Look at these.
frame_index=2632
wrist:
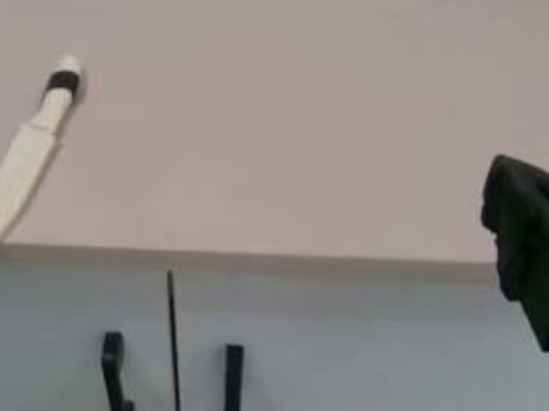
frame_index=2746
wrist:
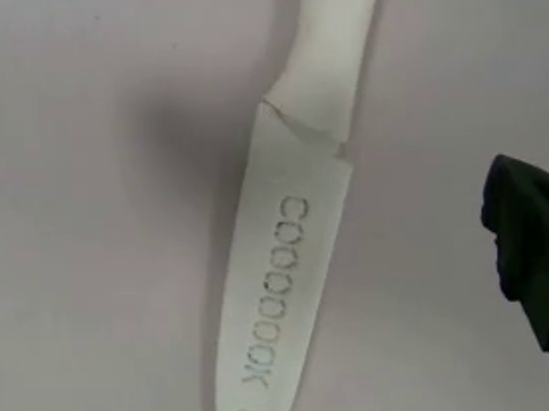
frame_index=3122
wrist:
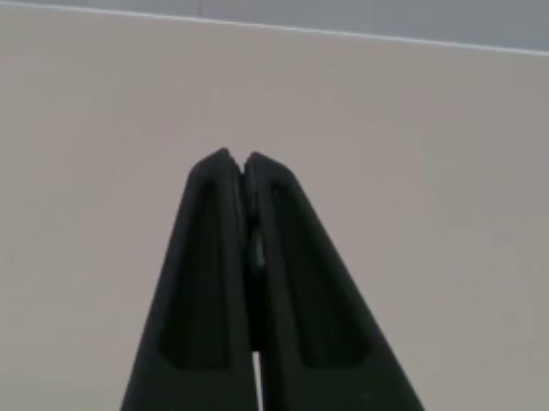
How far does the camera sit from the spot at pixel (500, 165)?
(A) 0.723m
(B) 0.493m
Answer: B
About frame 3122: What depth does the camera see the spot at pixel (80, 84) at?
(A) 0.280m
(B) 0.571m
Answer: B
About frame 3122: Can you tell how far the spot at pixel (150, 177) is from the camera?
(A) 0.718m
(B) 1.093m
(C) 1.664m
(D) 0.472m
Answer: D
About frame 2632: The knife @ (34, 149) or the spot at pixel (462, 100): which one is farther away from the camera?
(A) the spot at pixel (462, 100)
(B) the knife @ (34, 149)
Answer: A
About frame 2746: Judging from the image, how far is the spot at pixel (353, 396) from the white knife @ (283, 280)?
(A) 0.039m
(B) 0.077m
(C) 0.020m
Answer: A
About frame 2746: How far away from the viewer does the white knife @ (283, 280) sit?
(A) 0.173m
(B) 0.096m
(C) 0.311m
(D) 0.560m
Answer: A
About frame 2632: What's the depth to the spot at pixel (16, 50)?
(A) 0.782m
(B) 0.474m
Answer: B
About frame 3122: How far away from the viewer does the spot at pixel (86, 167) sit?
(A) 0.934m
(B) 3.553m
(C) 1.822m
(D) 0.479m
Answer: D
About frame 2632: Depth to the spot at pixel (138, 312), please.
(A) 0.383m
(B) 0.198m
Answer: A
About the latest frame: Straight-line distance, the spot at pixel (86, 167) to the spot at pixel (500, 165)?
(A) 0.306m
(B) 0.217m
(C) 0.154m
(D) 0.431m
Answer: A
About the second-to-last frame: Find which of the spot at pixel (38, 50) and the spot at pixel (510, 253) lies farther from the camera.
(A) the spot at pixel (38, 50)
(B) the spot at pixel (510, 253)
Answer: A
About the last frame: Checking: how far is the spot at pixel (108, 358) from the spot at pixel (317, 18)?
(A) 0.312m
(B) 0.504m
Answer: B
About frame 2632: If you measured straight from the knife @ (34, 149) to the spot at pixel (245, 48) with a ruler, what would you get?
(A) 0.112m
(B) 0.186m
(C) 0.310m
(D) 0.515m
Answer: B
